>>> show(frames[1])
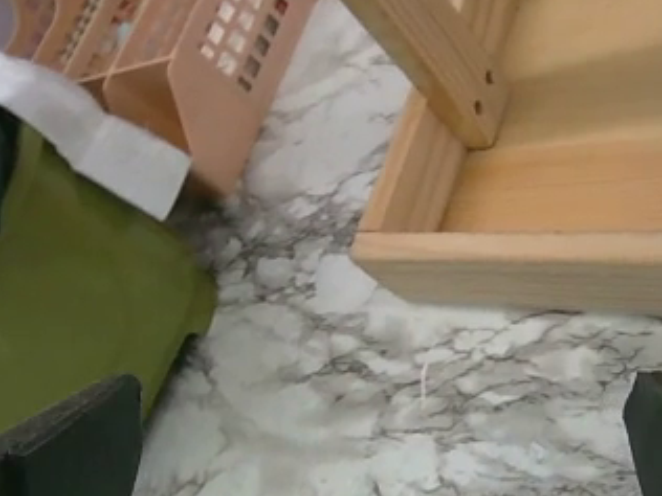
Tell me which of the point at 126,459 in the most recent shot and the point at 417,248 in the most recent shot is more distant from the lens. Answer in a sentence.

The point at 417,248 in the most recent shot is more distant.

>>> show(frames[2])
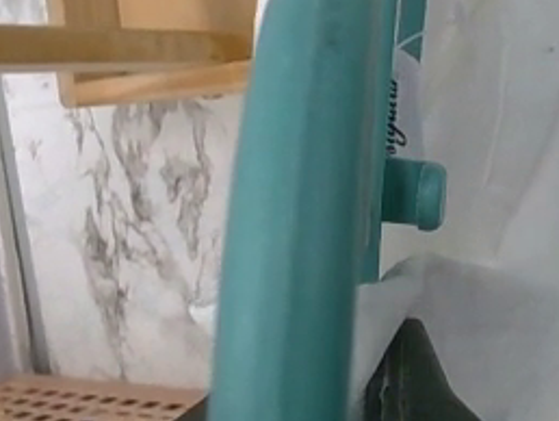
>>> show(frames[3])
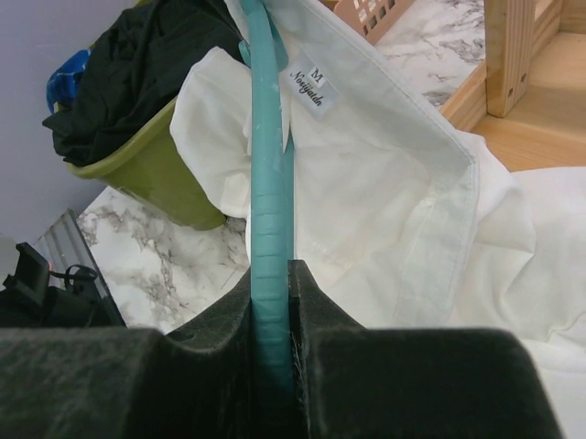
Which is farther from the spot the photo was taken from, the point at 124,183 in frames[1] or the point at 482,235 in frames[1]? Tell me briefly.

The point at 124,183 in frames[1].

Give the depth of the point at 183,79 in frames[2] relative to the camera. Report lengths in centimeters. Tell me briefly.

Depth: 49.7 cm.

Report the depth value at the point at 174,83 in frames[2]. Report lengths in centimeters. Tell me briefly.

Roughly 50.3 cm from the viewpoint.

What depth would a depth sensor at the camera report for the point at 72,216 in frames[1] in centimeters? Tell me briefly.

Somewhere near 48.1 cm.

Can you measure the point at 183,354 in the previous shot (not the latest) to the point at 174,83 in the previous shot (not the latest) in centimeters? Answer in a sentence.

It comes to 20.4 cm.

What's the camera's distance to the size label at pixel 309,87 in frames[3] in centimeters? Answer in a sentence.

I'd estimate 19.3 cm.

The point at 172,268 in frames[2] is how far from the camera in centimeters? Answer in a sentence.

It's about 60.2 cm away.

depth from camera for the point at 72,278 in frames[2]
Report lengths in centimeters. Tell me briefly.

Depth: 66.2 cm.

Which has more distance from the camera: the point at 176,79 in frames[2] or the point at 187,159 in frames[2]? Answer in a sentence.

My answer is the point at 187,159 in frames[2].

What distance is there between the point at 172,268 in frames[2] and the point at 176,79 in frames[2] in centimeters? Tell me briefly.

Close to 15.4 cm.

